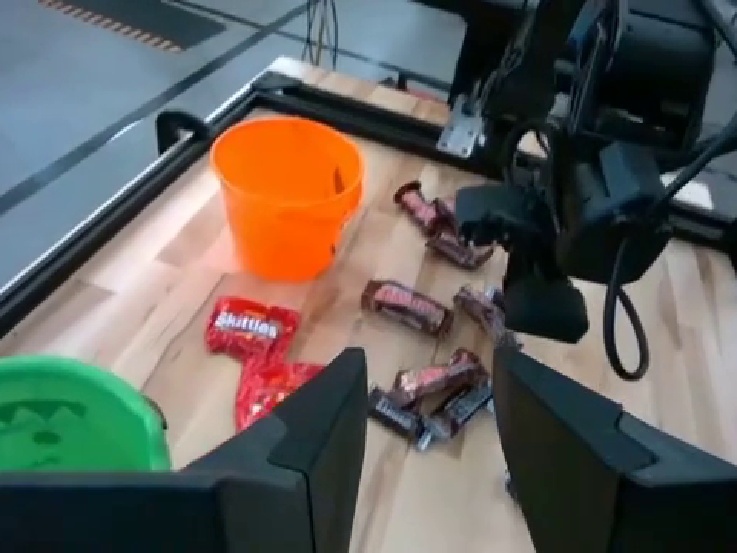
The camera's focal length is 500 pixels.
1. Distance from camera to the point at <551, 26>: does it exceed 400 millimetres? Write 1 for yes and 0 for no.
1
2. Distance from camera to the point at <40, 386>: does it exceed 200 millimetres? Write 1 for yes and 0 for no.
1
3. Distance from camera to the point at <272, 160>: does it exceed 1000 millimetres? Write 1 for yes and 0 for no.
0
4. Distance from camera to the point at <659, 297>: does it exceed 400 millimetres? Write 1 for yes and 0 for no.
1
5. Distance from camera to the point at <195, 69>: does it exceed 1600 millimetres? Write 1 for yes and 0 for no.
1
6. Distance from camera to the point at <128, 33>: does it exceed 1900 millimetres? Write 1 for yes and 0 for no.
1
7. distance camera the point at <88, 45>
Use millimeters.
2595 millimetres
